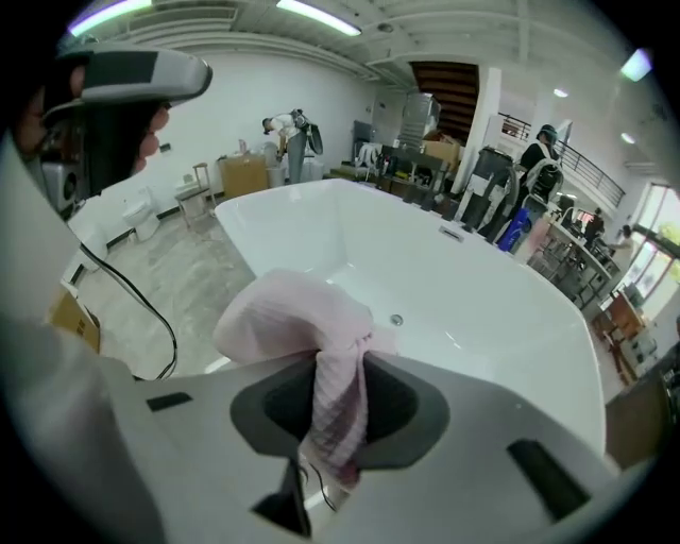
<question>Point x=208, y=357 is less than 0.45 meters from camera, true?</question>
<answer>no</answer>
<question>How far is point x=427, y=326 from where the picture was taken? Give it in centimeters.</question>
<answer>roughly 75.5 centimeters</answer>
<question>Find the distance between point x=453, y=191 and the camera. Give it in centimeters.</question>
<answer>roughly 228.9 centimeters</answer>
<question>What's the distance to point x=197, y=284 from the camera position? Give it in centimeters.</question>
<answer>roughly 95.1 centimeters</answer>
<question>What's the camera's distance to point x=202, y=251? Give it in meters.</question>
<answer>roughly 1.194 meters</answer>
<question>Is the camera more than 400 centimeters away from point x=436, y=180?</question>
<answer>no</answer>
